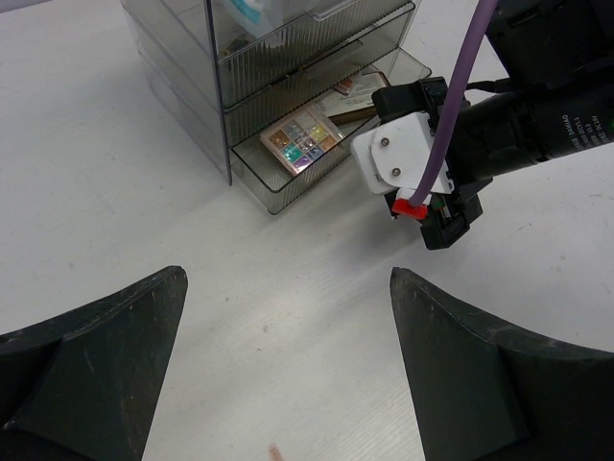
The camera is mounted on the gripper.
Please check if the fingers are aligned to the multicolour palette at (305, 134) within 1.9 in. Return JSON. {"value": false}
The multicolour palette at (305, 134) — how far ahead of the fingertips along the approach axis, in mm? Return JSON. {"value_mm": 247}
